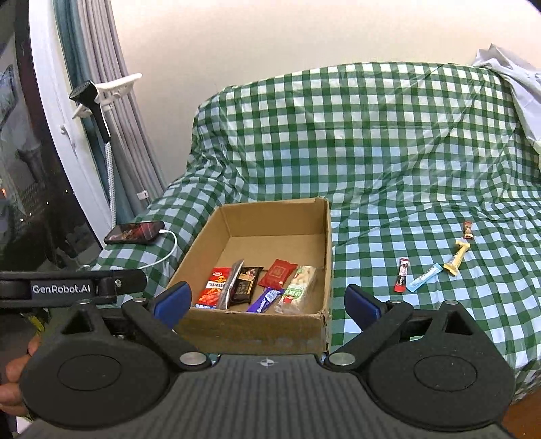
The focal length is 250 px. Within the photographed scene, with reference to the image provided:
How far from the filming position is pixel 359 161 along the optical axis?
74.2cm

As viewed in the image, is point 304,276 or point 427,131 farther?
point 427,131

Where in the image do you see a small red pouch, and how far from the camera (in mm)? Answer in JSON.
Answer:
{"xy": [278, 273], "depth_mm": 530}

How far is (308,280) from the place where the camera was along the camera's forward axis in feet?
1.550

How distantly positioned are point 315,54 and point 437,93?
45.7 centimetres

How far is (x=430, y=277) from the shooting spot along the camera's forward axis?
450 millimetres

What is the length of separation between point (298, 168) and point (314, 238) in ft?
0.951

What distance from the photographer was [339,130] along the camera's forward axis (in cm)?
73.4

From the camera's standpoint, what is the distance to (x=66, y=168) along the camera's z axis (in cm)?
89.3

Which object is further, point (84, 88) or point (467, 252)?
point (84, 88)

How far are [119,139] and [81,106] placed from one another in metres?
0.223

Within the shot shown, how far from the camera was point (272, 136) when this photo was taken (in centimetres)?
80.2

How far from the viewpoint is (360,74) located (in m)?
0.661

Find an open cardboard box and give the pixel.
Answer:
(325, 249)

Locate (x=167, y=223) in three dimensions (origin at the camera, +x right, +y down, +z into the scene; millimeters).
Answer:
(-247, -7, 590)

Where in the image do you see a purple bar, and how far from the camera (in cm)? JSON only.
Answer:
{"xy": [264, 300], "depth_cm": 45.5}

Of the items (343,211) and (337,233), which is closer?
(337,233)

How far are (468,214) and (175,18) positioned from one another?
1317 mm

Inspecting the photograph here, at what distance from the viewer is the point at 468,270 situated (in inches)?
16.82

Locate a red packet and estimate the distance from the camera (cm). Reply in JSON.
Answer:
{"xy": [213, 288], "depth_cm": 52.3}

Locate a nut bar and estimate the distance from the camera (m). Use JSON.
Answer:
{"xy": [297, 290], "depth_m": 0.454}

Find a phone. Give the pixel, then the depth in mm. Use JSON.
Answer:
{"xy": [134, 232], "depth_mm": 538}

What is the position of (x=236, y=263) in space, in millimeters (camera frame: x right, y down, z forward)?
(-71, 85, 568)
